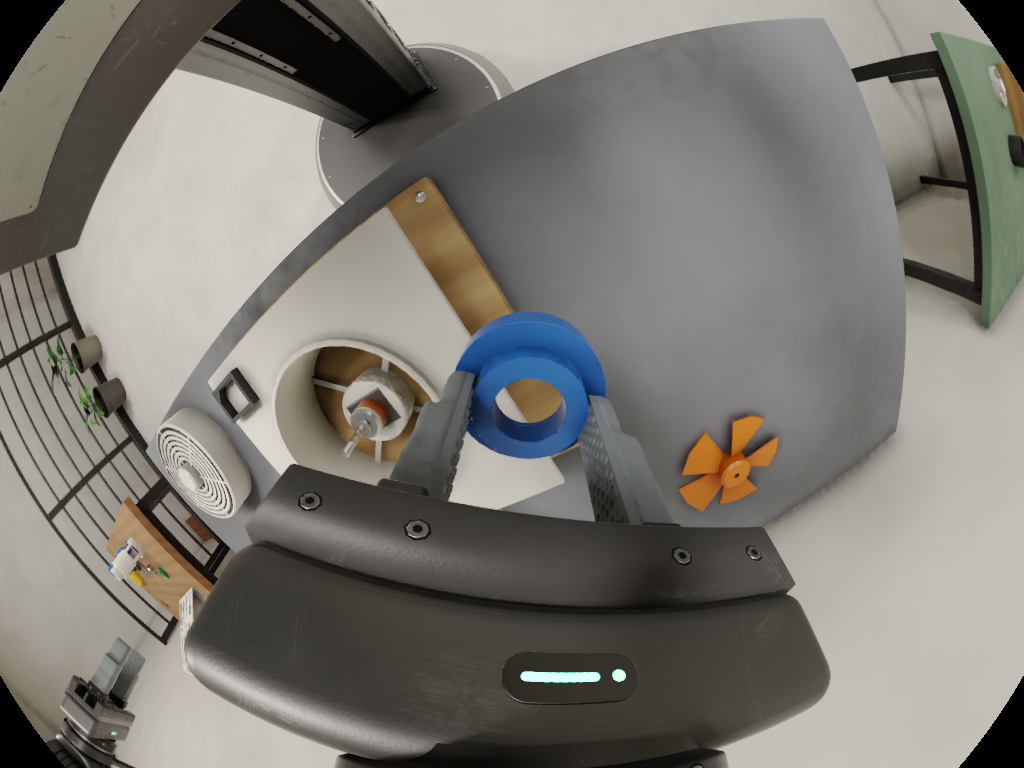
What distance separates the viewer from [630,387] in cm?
32.1

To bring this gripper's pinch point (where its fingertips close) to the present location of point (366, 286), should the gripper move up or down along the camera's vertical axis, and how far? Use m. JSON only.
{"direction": "up", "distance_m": 0.071}

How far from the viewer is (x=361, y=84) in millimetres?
452

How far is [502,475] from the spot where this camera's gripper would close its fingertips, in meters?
0.134

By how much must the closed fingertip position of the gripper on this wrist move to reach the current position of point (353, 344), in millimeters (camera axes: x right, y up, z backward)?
(-111, 35, -64)

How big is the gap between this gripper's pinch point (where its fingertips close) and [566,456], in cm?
22.0

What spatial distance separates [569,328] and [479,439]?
0.215 ft

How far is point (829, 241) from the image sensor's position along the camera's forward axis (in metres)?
0.241

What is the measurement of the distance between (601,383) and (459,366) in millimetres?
61

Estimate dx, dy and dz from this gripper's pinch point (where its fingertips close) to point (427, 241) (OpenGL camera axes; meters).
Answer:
(-0.071, 0.117, -0.099)

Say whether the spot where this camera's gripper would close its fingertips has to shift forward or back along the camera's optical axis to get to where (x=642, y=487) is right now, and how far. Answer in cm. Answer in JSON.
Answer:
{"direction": "back", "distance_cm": 5.6}

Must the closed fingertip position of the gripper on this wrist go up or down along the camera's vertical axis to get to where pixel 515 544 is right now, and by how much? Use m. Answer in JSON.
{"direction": "down", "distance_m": 0.019}

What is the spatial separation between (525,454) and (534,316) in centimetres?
5.9

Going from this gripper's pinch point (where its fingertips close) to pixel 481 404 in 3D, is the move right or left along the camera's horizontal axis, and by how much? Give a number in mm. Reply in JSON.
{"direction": "left", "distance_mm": 19}

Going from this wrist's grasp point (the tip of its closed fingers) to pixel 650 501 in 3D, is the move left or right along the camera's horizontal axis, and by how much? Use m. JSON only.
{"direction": "right", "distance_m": 0.032}

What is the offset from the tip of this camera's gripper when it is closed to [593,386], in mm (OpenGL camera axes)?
(28, 8, 2)

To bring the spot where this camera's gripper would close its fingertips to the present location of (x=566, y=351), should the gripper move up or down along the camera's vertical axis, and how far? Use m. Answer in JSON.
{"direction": "up", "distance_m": 0.022}

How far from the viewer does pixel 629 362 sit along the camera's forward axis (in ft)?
1.016

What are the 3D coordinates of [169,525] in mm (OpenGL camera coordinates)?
(-3132, -1294, -1973)

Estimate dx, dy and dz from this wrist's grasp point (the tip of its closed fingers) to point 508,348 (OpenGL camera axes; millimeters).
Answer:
(-8, 23, 8)
